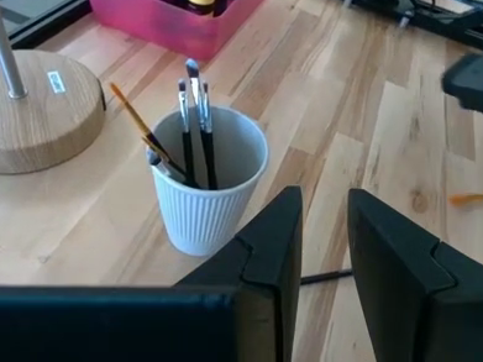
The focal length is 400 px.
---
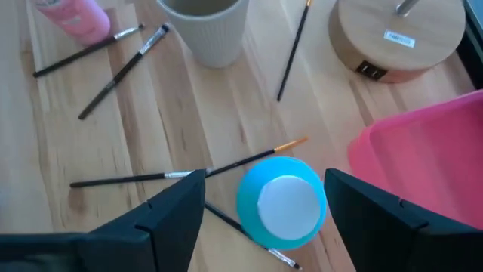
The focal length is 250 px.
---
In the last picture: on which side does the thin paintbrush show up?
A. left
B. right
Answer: A. left
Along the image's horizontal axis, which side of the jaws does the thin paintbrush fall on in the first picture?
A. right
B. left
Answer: A. right
